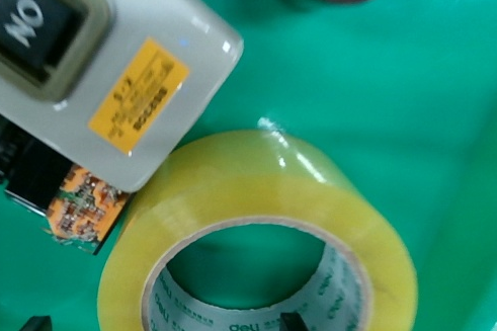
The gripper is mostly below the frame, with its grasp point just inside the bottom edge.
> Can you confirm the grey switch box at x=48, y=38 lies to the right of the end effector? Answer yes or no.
no
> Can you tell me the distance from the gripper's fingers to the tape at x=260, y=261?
~5 cm
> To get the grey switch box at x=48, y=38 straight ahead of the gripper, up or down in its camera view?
up
